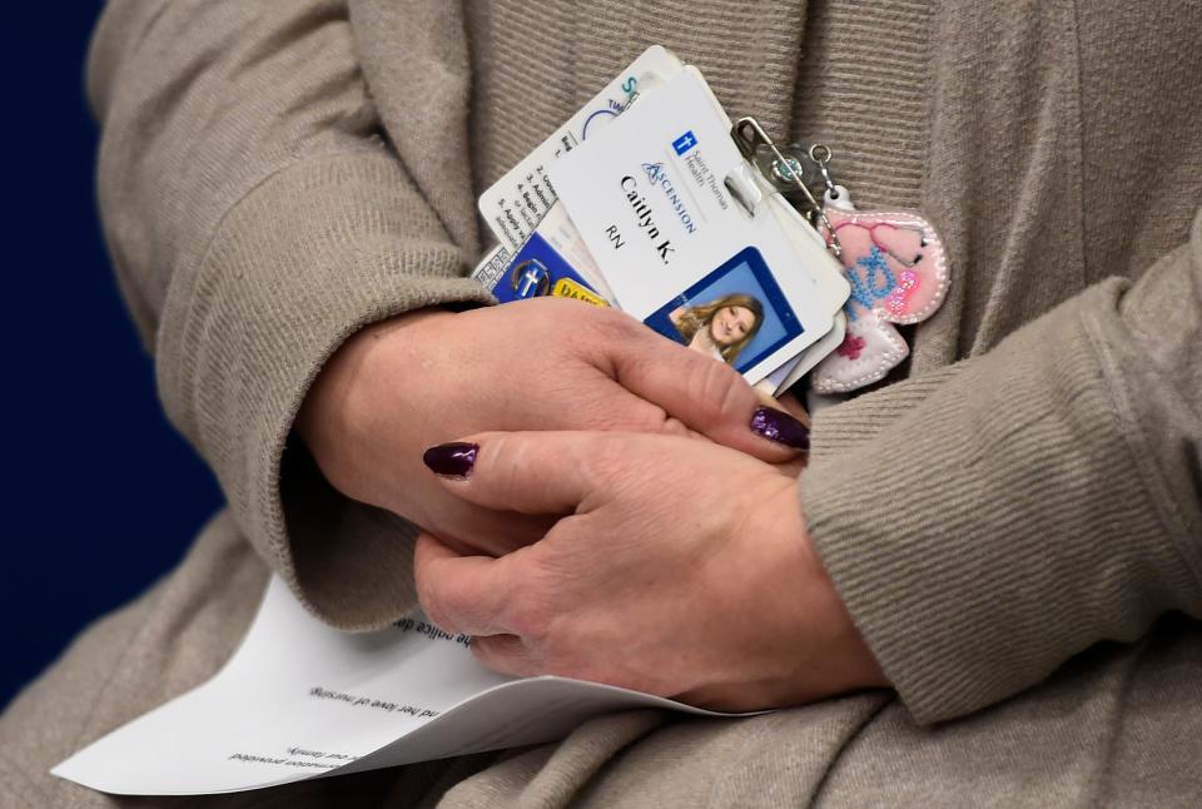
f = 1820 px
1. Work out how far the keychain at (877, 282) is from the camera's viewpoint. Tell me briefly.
Estimated at 54.4 cm.
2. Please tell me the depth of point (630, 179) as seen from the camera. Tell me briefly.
I'd estimate 56.5 cm.
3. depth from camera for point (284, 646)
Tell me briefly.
I'd estimate 62.5 cm.
